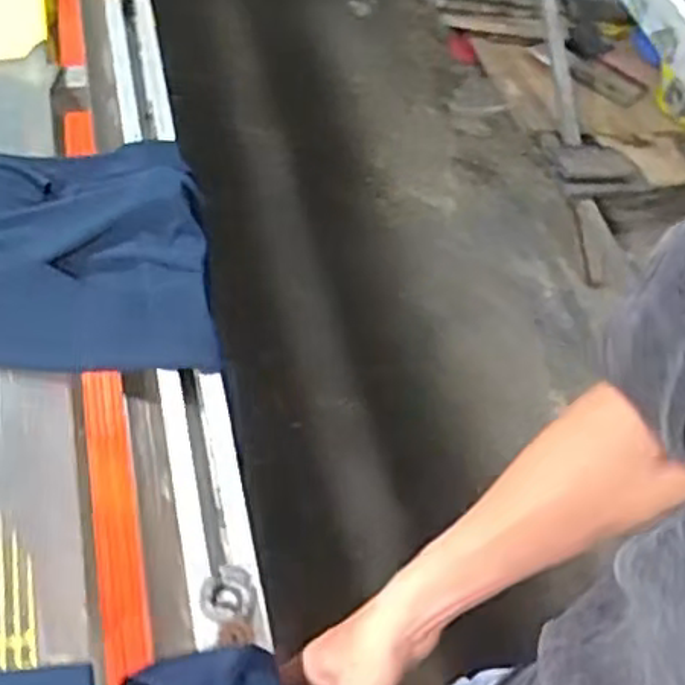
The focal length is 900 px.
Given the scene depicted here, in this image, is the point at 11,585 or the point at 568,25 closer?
the point at 11,585

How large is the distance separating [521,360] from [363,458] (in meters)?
0.45

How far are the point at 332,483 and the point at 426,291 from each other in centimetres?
59.8

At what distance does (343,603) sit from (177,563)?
1.03 m

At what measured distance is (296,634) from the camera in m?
1.64

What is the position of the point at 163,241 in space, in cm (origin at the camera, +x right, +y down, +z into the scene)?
(-16.1, -9.1, 80.3)

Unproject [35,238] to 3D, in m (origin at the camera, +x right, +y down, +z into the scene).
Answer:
(-0.280, -0.095, 0.807)

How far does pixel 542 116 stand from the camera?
2.17m

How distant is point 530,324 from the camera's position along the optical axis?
2038 mm

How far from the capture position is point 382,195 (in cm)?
225.5

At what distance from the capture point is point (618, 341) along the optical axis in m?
0.49

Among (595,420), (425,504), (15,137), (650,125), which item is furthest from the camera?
(650,125)

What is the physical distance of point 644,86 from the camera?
2470 millimetres

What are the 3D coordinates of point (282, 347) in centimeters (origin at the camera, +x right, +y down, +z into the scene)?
(-12.5, 1.1, 186.1)

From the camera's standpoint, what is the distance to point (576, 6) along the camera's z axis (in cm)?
259.6

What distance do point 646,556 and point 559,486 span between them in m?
0.20

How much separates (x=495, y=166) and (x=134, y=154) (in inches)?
64.54

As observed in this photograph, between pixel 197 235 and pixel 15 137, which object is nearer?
pixel 197 235

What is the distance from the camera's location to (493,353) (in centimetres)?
196.7

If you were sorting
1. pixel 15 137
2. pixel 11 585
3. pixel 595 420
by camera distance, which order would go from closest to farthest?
pixel 595 420
pixel 11 585
pixel 15 137

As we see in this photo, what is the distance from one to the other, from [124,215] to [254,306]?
1.10 metres

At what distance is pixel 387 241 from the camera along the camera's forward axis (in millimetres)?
2167

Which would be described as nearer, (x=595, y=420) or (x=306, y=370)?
(x=595, y=420)
